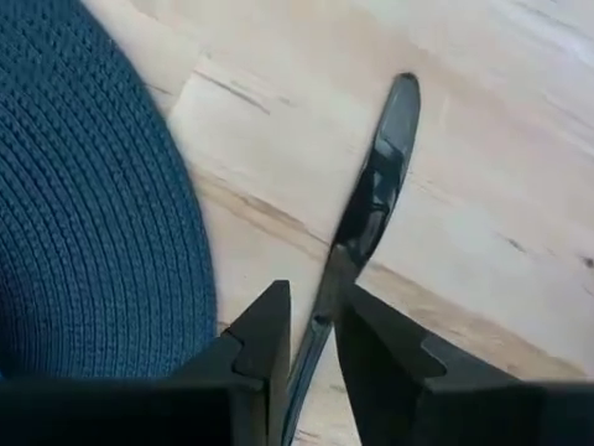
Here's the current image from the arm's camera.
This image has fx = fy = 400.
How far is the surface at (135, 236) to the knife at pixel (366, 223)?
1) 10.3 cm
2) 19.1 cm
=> 1) 10.3 cm
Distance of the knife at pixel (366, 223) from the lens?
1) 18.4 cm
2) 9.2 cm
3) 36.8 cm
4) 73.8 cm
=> 1) 18.4 cm
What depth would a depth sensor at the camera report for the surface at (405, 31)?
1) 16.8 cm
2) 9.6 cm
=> 1) 16.8 cm
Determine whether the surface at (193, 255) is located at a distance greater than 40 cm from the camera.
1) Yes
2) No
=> 2) No
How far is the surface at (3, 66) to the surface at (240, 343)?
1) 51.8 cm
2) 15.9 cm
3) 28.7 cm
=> 2) 15.9 cm
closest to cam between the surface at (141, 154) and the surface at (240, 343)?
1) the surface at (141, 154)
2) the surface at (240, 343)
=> 2) the surface at (240, 343)
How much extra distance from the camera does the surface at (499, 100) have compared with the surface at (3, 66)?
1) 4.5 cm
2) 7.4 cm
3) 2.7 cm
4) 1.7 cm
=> 3) 2.7 cm
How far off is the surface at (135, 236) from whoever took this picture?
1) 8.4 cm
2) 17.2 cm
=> 2) 17.2 cm
